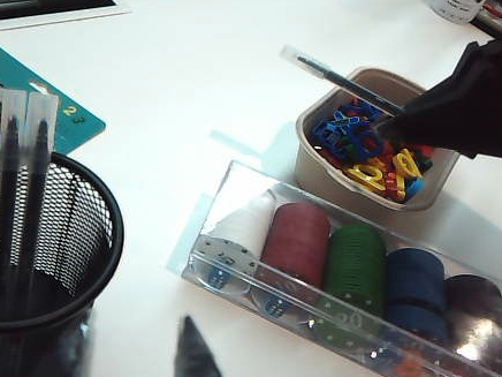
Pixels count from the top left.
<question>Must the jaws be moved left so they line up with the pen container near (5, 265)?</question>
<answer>yes</answer>
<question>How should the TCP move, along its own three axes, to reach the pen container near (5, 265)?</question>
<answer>left 73 millimetres, down 89 millimetres and forward 111 millimetres</answer>
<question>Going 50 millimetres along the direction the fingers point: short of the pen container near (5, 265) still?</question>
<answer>yes</answer>
